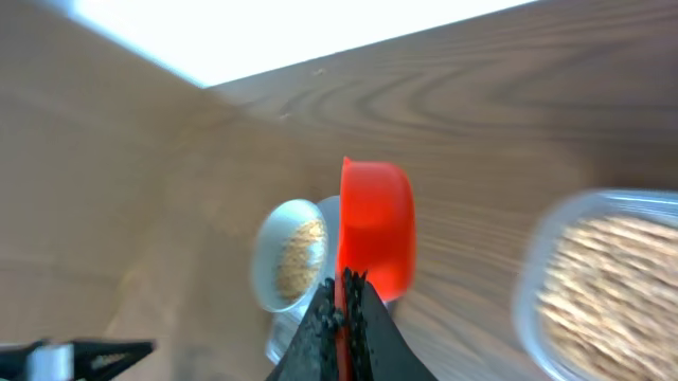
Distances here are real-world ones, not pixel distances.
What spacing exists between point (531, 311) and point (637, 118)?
17.7 centimetres

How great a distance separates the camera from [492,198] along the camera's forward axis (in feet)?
1.04

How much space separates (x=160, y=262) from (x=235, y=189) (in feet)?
1.09

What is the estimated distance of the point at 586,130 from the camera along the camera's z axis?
0.28m

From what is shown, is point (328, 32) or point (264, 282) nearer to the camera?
point (264, 282)

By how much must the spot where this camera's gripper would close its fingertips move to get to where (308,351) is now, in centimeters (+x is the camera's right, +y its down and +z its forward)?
(-0.5, -0.4, -3.0)

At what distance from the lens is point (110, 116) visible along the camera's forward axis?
89.3 centimetres

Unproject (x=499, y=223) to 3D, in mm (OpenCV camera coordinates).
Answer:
(146, 31, 304)

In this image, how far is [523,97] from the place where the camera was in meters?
0.33

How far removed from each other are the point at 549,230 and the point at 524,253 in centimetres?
8.0

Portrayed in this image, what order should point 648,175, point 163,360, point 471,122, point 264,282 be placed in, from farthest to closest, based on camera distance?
point 163,360 → point 264,282 → point 471,122 → point 648,175

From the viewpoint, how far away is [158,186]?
3.236 feet

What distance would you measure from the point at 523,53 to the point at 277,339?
0.43 m

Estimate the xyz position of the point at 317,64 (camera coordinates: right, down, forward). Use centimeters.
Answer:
(-3.3, -22.3, 61.4)

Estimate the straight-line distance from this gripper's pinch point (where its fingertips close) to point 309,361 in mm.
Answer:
33

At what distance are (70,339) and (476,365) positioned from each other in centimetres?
105.2

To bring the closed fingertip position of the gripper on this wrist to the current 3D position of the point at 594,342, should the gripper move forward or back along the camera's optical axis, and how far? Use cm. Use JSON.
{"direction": "forward", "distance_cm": 9.6}

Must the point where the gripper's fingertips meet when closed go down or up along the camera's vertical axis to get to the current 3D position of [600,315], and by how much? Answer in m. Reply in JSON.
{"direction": "down", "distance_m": 0.038}

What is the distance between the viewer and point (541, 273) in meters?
0.21

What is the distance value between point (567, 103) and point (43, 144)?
1042mm

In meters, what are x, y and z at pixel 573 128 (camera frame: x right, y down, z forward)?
(0.200, -0.051, 0.287)

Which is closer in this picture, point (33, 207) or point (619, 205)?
point (619, 205)

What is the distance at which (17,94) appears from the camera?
775 millimetres

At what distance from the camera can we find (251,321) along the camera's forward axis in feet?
1.67

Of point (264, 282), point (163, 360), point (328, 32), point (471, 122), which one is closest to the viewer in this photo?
point (471, 122)

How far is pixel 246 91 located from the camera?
80.0 cm

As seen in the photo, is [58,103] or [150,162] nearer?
[58,103]
